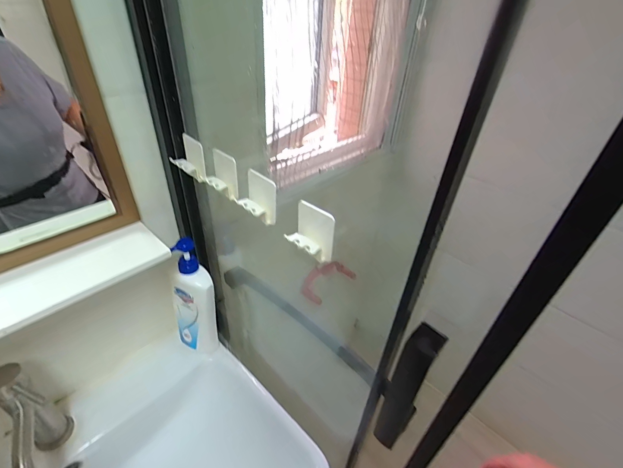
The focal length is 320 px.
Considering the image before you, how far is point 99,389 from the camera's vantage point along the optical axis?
24.17 inches

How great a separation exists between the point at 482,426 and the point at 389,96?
1.368m

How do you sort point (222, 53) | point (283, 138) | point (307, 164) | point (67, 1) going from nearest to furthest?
point (67, 1), point (222, 53), point (307, 164), point (283, 138)

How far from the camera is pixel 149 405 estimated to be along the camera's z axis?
642 millimetres

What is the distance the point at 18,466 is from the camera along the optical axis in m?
0.417

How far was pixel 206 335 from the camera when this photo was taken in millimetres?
672

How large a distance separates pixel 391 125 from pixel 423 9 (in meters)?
0.332

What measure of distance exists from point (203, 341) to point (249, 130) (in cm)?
45.1

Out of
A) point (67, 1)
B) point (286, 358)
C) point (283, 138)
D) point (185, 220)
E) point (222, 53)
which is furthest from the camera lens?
point (283, 138)

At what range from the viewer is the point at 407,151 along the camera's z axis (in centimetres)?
104.0

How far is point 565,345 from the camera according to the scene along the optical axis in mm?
637

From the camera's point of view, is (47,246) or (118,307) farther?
(118,307)

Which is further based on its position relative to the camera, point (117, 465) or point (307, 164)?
point (307, 164)

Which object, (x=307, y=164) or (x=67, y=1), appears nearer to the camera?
(x=67, y=1)

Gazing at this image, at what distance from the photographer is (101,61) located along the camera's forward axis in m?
0.421

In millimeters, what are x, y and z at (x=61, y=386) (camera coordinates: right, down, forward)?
(-457, 278, 581)

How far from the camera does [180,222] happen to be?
59.9 cm

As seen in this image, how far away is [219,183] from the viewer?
430mm

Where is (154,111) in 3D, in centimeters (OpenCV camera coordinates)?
(-23.9, -18.7, 48.3)

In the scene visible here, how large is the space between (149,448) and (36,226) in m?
0.465

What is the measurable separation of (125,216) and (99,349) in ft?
0.995

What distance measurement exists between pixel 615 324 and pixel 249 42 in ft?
2.586

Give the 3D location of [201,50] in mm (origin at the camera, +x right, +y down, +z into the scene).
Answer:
(-184, -306, 531)
